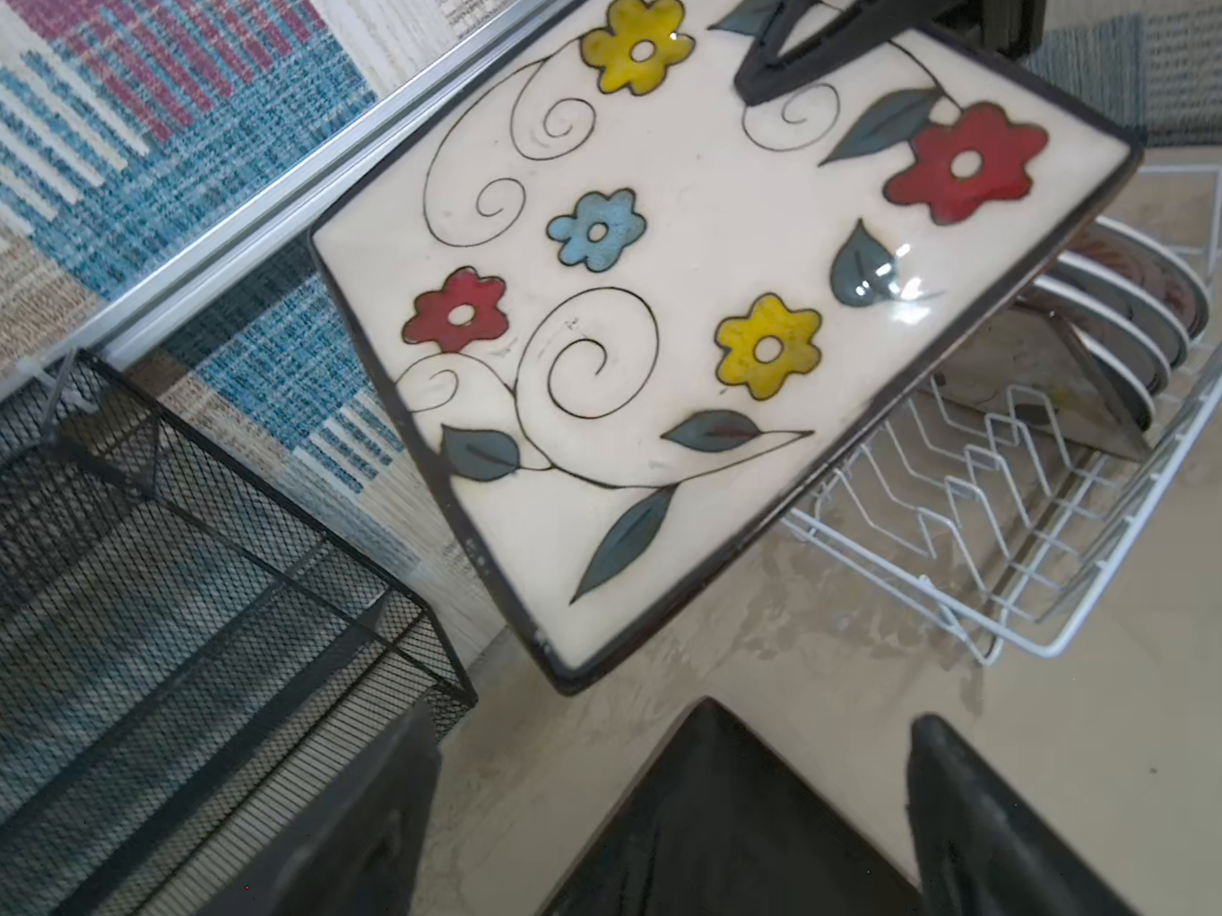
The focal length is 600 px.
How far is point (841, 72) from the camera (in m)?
0.20
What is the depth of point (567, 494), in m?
0.17
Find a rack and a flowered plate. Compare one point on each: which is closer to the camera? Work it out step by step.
Rack: at (1006, 521), depth: about 41.8 cm
Flowered plate: at (678, 305), depth: about 18.9 cm
Depths: 18.9 < 41.8
Closer: flowered plate
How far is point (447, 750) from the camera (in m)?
0.52
